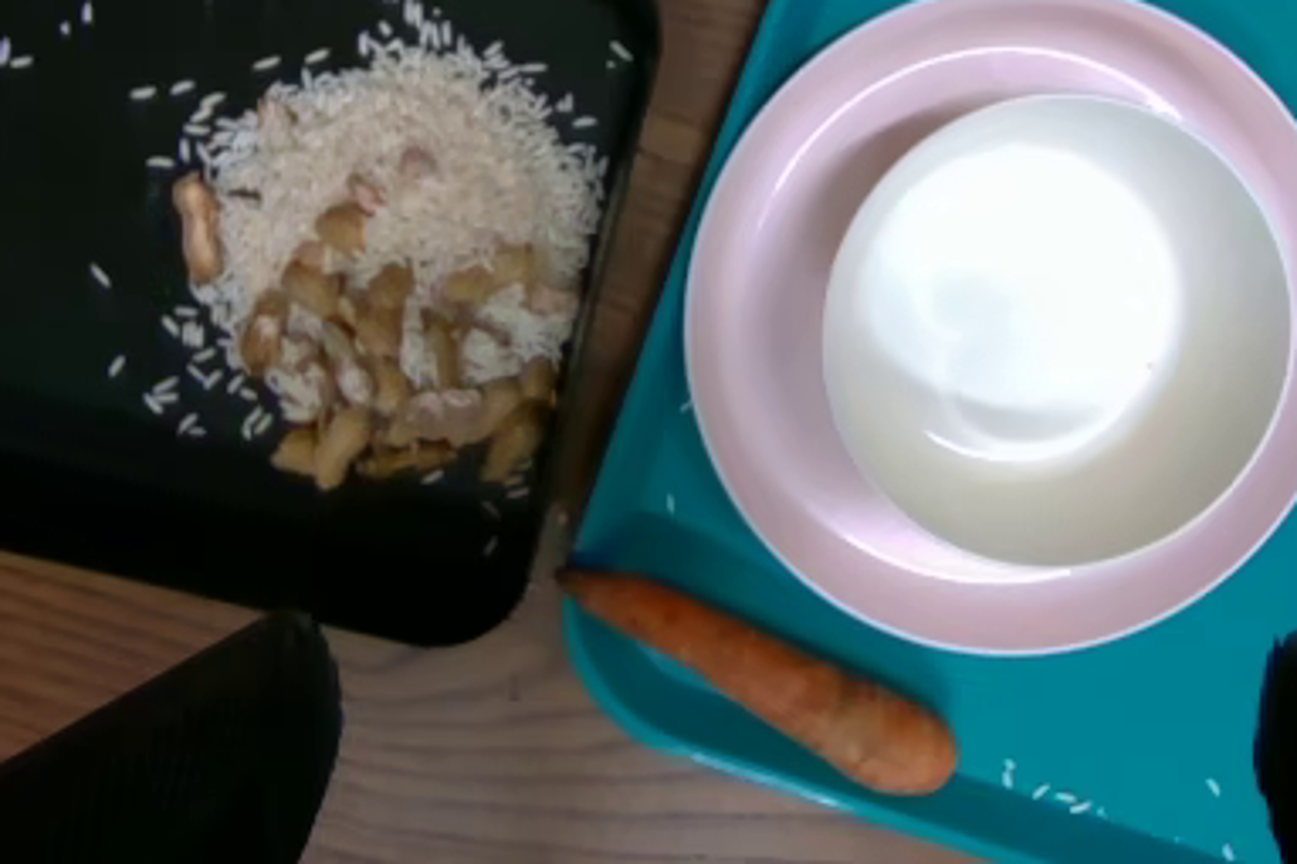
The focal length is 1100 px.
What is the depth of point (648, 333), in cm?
31.8
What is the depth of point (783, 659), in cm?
30.4
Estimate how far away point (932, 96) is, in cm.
30.3
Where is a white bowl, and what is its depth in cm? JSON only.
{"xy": [1058, 279], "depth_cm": 31.4}
